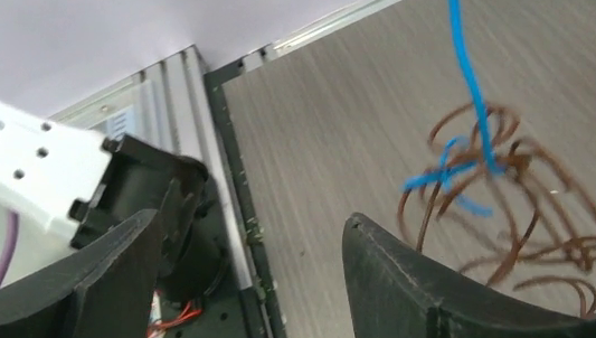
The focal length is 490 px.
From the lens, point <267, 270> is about 39.7 centimeters away.
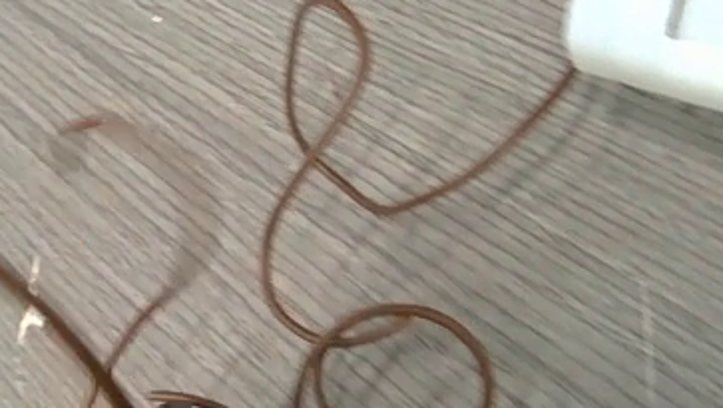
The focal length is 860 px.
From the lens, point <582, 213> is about 16.0 centimeters away.
